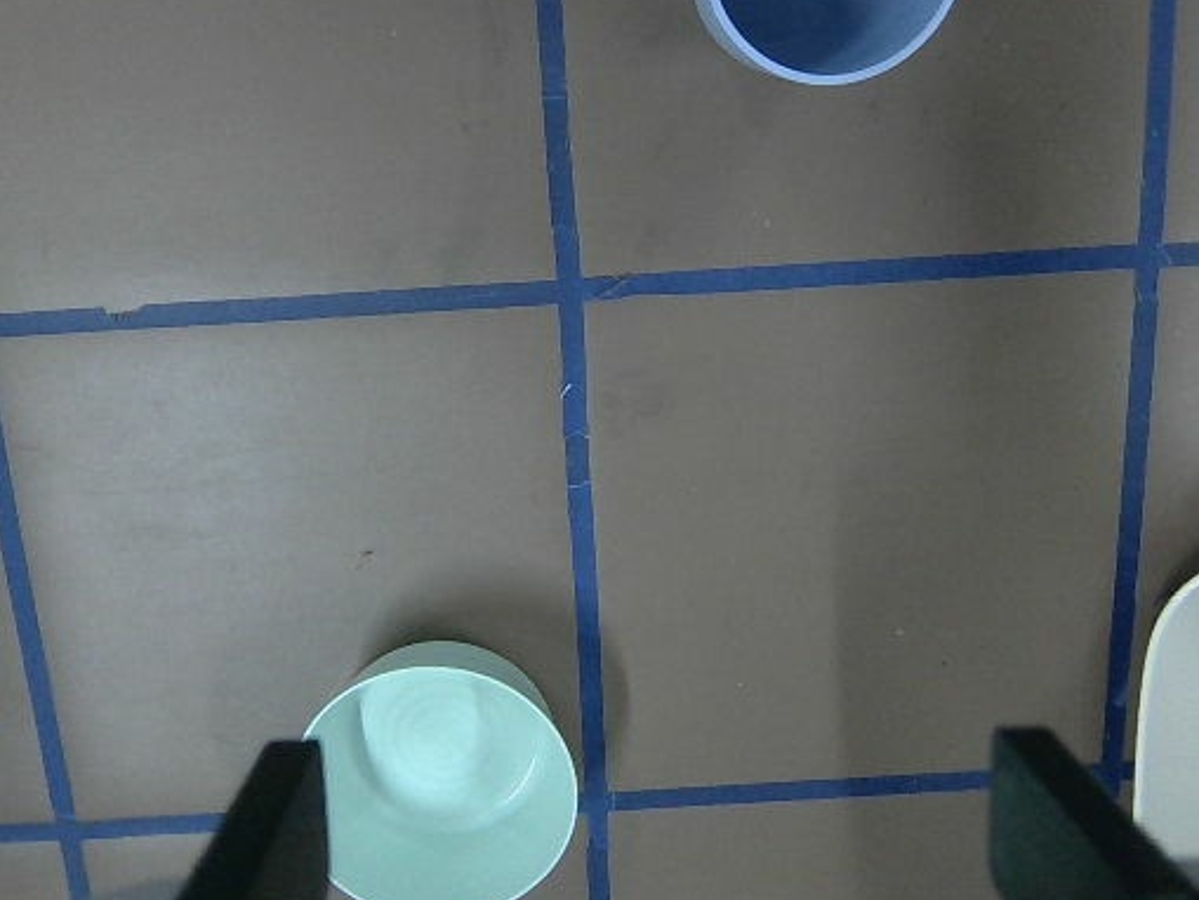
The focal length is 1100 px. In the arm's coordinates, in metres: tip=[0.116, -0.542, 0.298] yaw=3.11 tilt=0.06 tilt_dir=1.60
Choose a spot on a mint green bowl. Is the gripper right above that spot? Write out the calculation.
Mint green bowl: pixel (448, 757)
Going straight down, the gripper lands at: (597, 380)
Gap right in the image ≈ -0.071 m
Gap up in the image ≈ -0.173 m
Image right, in the arm's axes = (cos(yaw), sin(yaw)) = (cos(3.11), sin(3.11)) = (-1.000, 0.032)
Image up, in the arm's axes = (-sin(yaw), cos(yaw)) = (-0.032, -1.000)
Move = gap right × image right + gap up × image up = -0.071 × (-1.000, 0.032) + (-0.173) × (-0.032, -1.000) = (0.077, 0.171) m
Goal = tip + move = (0.116, -0.542) + (0.077, 0.171) = (0.193, -0.371) m
Length of the move = √(0.077² + 0.171²) = 0.188 m
Lined up (within 0.02 m)? 0.188 ≥ 0.02, so no
